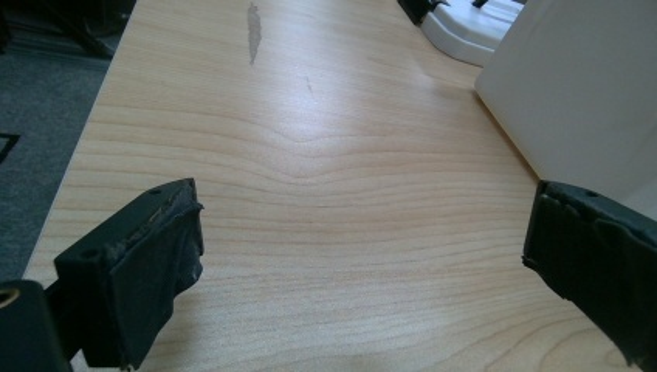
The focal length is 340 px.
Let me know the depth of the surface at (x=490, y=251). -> 179 millimeters
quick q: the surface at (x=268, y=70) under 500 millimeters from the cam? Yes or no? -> yes
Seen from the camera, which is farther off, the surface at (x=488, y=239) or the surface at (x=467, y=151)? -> the surface at (x=467, y=151)
